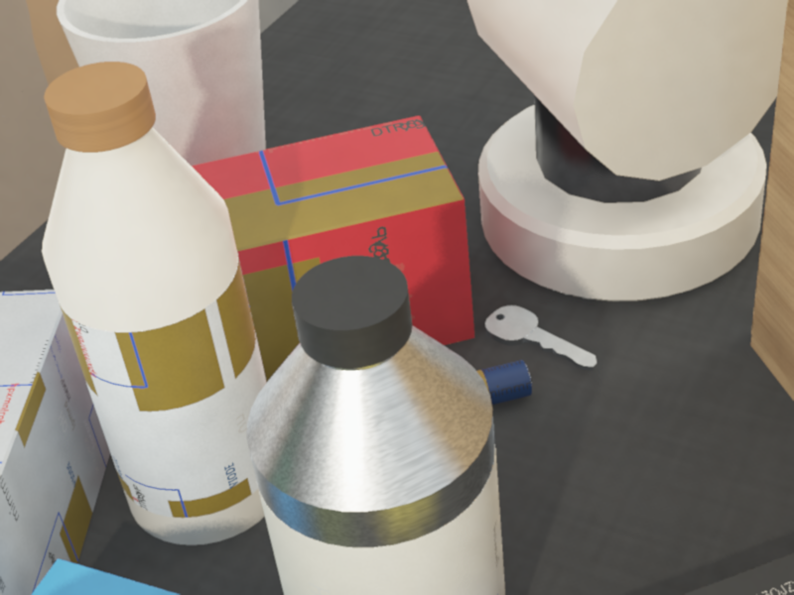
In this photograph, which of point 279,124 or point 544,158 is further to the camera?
point 279,124

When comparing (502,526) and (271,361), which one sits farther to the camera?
(271,361)

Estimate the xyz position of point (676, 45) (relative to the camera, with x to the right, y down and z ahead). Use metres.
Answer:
(0.103, -0.093, 0.471)

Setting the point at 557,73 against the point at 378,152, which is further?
the point at 378,152

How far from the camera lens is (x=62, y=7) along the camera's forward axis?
0.556 metres

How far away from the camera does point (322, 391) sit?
1.081ft

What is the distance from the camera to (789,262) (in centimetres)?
46.1

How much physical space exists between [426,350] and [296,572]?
76mm

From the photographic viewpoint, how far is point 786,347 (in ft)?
1.577

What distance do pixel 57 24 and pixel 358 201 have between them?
67.0cm

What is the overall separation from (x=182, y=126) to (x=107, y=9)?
7.7 cm

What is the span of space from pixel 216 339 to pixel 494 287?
0.178 metres

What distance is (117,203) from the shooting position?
37.7 centimetres

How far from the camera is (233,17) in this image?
53.9 centimetres

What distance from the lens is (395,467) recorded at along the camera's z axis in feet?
1.078

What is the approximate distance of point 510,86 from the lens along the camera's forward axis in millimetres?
683

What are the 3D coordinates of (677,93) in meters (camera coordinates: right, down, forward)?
(0.107, -0.078, 0.485)
